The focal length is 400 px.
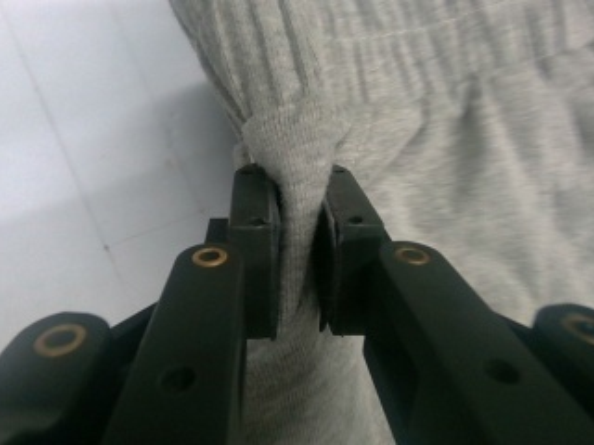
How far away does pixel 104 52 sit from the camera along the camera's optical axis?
0.123 m

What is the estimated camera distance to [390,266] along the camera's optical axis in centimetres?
7.6

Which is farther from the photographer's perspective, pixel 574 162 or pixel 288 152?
pixel 574 162

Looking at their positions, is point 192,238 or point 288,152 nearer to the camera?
point 288,152

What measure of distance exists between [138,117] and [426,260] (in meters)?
0.096

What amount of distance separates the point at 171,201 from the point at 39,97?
49 mm

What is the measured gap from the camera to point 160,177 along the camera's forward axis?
0.404 feet

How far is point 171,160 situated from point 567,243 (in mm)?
149

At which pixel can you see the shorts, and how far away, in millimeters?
(448,167), 142 millimeters

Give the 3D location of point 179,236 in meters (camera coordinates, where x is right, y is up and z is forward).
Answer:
(-0.037, -0.004, 0.123)

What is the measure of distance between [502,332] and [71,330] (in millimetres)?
65

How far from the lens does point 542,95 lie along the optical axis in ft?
0.534

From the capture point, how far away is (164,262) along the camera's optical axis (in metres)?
0.120

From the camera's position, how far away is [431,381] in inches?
2.32

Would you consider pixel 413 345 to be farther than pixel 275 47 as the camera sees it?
No

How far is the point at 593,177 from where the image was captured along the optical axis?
0.543 ft

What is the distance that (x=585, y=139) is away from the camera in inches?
6.57

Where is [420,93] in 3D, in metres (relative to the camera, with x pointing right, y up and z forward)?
(0.043, 0.045, 0.145)
